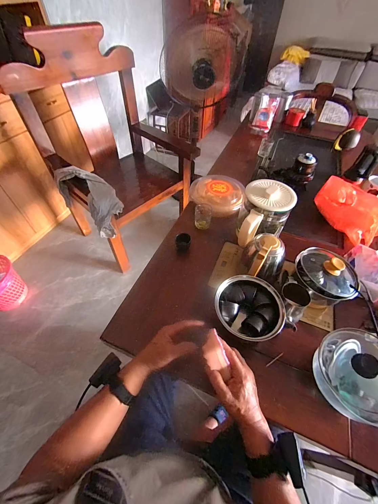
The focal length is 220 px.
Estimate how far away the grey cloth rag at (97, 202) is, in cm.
108.6
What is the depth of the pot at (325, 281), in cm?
61.1
